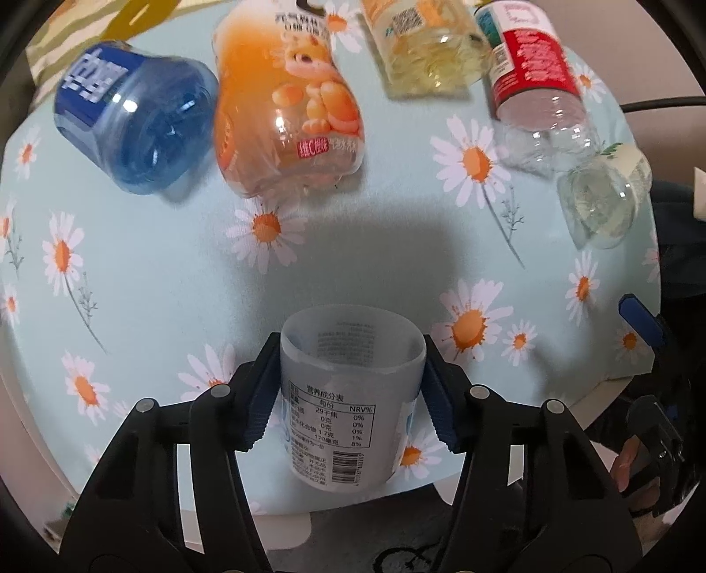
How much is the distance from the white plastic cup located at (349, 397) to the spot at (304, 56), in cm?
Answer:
The distance separating the white plastic cup located at (349, 397) and the spot at (304, 56) is roughly 11.7 cm.
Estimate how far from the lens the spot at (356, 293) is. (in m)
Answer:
The camera sees the spot at (356, 293) at a depth of 0.141 m.
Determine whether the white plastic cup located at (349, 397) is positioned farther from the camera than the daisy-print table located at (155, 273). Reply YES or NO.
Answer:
NO
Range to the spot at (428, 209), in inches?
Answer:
In this image, the depth of the spot at (428, 209) is roughly 5.6 in.
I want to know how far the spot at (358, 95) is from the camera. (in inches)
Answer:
Looking through the camera, the spot at (358, 95) is about 5.1 in away.
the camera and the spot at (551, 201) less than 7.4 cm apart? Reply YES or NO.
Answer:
NO
